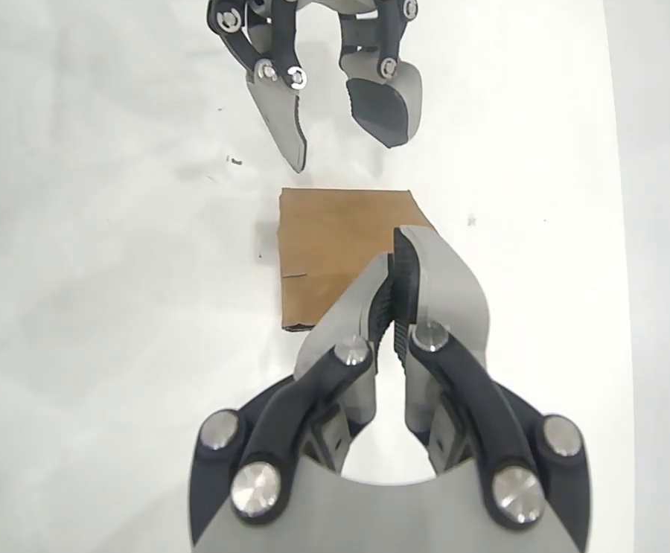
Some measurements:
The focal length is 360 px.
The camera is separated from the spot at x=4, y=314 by 26.5 cm.
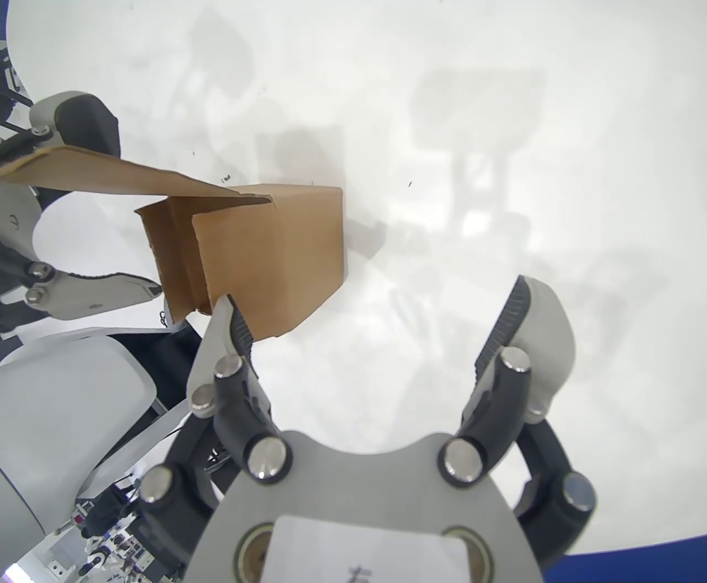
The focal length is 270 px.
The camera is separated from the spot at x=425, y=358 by 22.2 cm.
